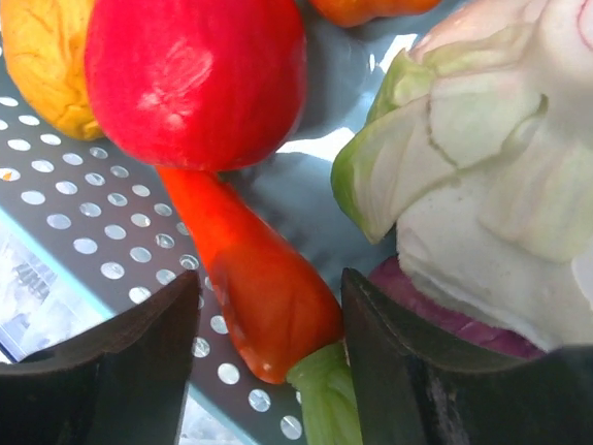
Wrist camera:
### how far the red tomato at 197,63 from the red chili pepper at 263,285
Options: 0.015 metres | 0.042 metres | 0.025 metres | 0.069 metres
0.069 metres

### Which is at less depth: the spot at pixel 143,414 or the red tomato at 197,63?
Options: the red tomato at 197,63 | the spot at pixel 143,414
the spot at pixel 143,414

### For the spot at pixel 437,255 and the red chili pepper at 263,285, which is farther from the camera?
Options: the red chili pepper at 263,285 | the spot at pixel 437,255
the red chili pepper at 263,285

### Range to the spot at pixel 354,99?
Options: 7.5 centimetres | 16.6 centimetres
16.6 centimetres

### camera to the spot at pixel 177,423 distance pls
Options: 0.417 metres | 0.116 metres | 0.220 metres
0.116 metres

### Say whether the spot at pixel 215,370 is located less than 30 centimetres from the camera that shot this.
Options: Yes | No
Yes

